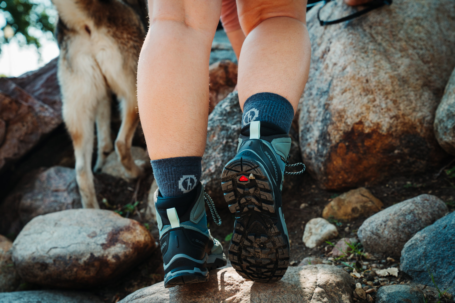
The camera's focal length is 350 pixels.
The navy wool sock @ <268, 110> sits 63.4 cm from the camera.
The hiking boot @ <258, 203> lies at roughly 59.8 cm from the camera.
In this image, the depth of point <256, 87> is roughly 66.1 cm.
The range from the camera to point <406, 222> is 84.0 cm.
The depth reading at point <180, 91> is 60.9 cm.
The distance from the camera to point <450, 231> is 71.4 cm.
